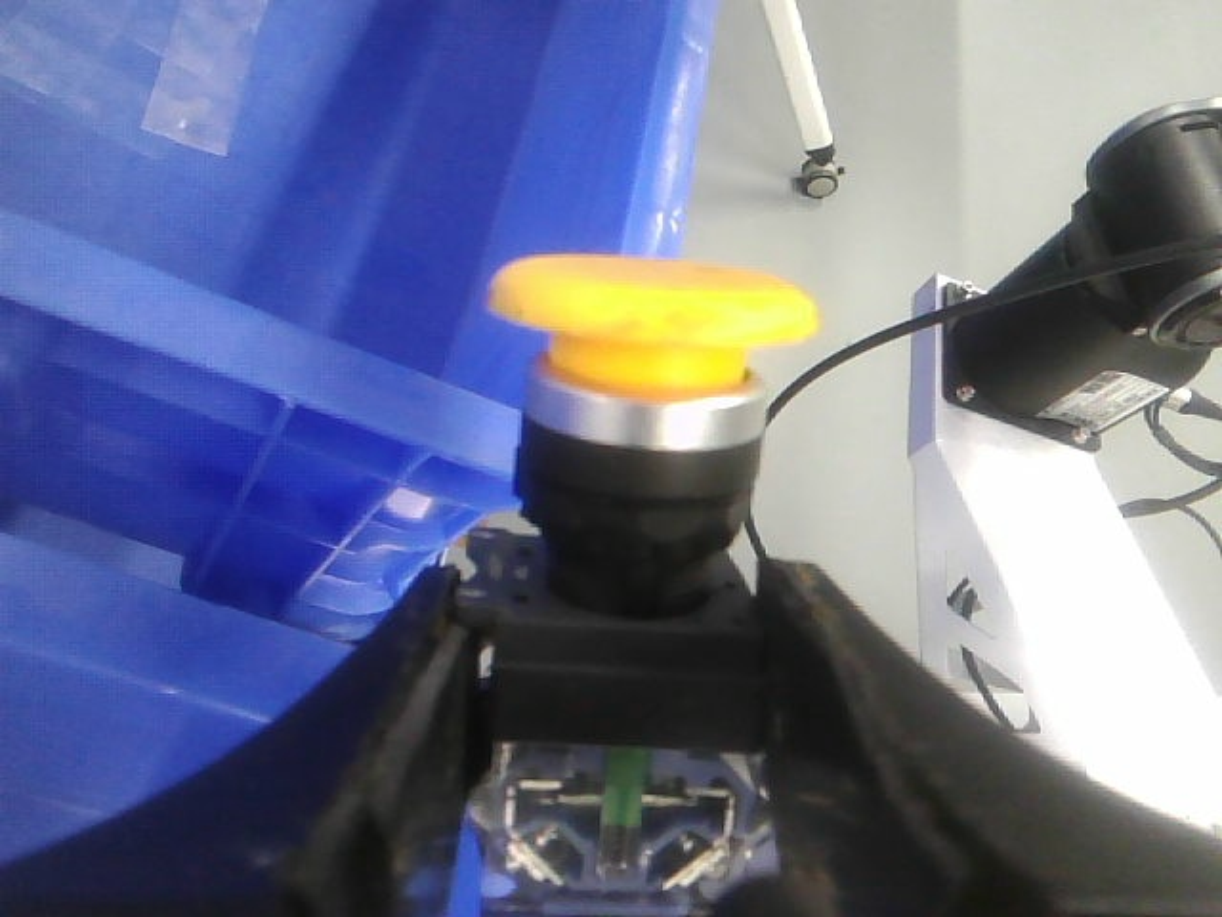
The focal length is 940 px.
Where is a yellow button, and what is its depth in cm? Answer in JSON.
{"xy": [642, 325], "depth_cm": 9.5}
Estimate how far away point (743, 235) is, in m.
1.41
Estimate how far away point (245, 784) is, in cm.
6.8
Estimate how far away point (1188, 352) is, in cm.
42.7
